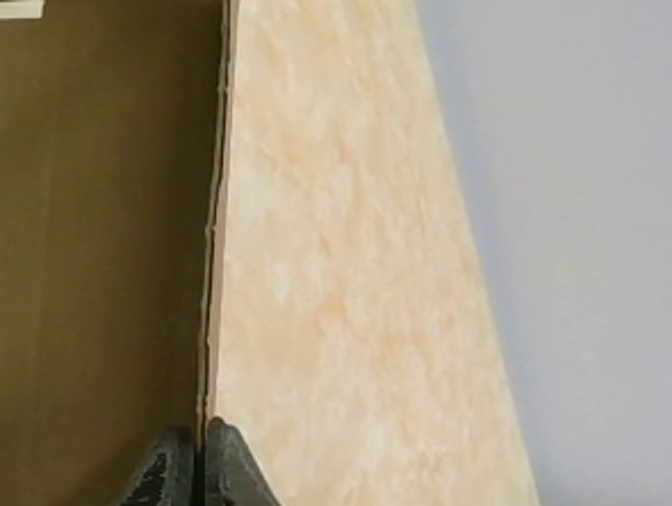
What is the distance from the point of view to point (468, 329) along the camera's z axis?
0.653 m

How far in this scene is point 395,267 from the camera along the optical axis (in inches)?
21.35

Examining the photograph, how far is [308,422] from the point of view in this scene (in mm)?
433

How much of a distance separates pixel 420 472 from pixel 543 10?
0.299 m

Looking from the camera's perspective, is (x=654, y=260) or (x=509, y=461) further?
(x=509, y=461)

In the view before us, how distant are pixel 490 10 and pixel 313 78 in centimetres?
18.9

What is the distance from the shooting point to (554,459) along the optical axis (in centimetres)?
77.6

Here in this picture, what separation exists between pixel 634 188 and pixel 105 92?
51.3 cm

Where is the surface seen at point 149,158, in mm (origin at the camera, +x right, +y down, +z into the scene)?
(-36, -18, 171)

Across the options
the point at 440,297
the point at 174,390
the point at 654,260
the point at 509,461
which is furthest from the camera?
the point at 509,461

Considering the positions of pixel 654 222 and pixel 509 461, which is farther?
pixel 509 461

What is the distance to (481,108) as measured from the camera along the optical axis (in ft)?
2.098

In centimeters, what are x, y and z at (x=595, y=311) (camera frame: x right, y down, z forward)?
(19.0, 4.4, 68.7)

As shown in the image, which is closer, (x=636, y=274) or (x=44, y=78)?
(x=44, y=78)

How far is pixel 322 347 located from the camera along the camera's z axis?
452 millimetres

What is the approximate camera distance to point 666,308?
2.181 feet

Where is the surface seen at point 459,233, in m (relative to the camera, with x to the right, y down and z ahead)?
(0.084, -0.013, 0.646)

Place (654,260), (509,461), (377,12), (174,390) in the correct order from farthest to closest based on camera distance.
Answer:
(509,461) → (654,260) → (377,12) → (174,390)

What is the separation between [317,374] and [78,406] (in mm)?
291

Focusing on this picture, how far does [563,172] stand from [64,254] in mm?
521

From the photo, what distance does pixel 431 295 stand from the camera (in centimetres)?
59.3

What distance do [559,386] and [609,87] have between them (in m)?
0.250

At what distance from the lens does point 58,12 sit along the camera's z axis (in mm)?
180
